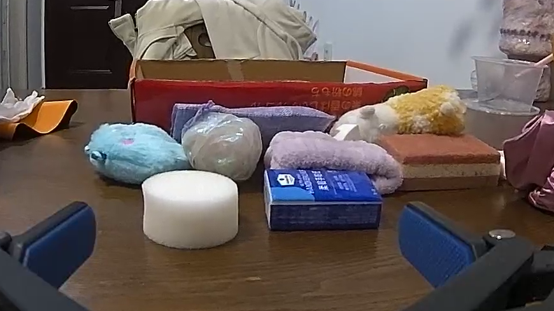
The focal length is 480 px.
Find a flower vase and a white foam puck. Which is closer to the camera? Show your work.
Flower vase: at (528, 5), depth ≈ 80.7 cm
White foam puck: at (192, 209), depth ≈ 26.4 cm
Compare the depths: 26.4 < 80.7
Answer: white foam puck
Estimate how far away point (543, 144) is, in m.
0.302
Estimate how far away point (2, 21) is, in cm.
341.1
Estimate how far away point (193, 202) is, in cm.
26.6
